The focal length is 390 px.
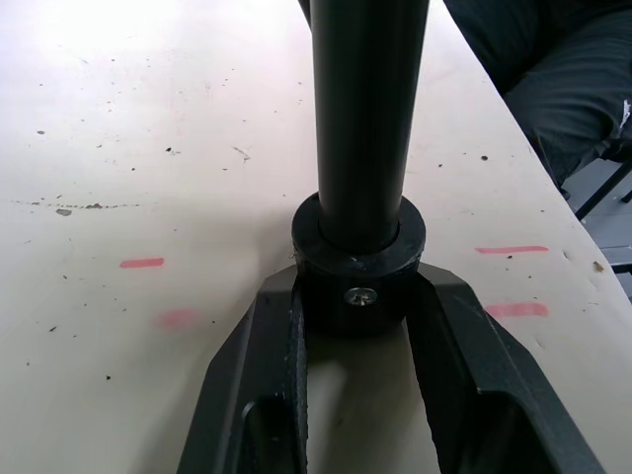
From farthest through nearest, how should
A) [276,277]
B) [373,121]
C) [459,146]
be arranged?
[459,146] → [276,277] → [373,121]

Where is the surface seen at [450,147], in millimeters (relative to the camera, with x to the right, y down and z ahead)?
(52, -34, 149)

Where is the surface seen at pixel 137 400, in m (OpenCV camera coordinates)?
(-0.039, 0.036, 0.086)

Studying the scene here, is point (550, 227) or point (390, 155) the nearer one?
point (390, 155)

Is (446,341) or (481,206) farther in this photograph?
(481,206)

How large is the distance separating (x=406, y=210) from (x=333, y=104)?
1.26 inches

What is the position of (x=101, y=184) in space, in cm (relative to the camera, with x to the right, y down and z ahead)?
(-7.1, -1.7, 12.9)

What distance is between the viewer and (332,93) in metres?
0.062

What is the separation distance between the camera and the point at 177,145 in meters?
0.143

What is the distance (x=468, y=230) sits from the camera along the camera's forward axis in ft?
0.401

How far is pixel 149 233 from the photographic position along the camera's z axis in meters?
0.115

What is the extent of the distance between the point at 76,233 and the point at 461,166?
0.424 feet

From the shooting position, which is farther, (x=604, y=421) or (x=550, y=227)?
(x=550, y=227)

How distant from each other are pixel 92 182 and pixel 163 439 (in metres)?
0.088

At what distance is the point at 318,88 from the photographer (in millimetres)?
64

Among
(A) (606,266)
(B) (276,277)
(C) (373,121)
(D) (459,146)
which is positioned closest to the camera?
(C) (373,121)

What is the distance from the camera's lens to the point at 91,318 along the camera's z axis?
0.098 m

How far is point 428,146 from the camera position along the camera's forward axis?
149mm

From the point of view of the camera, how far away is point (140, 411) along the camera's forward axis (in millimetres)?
85

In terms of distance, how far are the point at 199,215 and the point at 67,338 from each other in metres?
0.047

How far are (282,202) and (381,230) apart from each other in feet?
0.181

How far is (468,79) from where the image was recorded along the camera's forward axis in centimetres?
18.1
